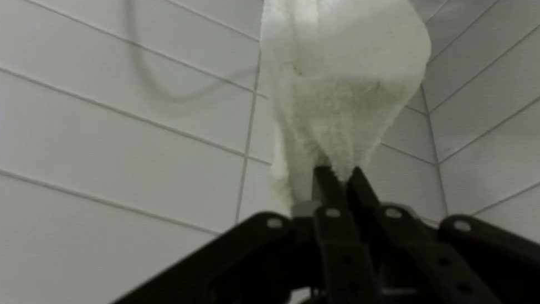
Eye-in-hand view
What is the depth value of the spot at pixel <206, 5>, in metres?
~0.420 metres

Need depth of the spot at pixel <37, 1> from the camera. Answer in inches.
~13.1 inches

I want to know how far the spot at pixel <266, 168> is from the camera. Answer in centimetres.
~34.3 centimetres

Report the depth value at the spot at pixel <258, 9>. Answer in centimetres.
~45.6 centimetres

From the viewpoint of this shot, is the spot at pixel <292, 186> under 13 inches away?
Yes

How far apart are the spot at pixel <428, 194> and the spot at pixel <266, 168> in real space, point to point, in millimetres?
~180 millimetres

